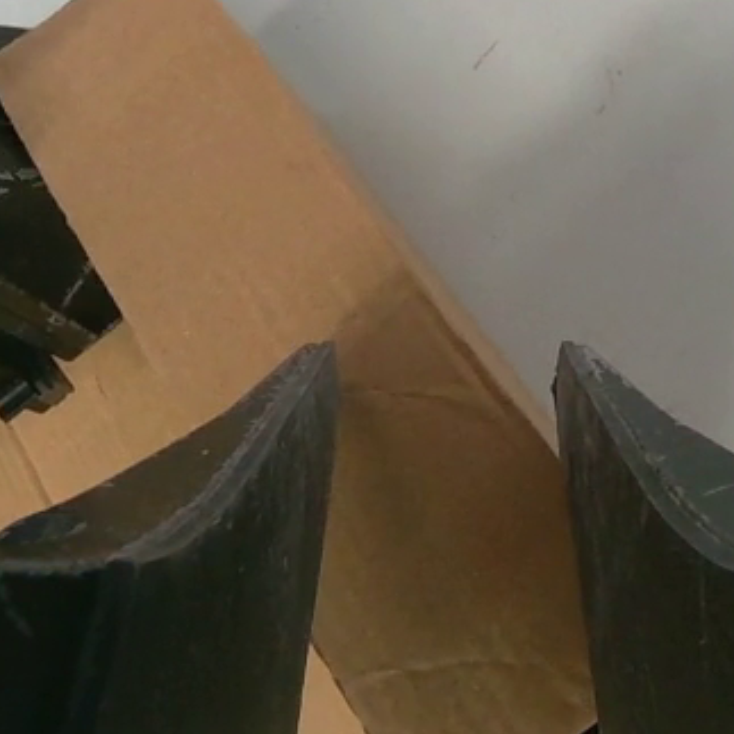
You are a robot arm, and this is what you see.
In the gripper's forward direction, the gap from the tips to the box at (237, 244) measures 27 mm.
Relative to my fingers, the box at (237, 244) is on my left.
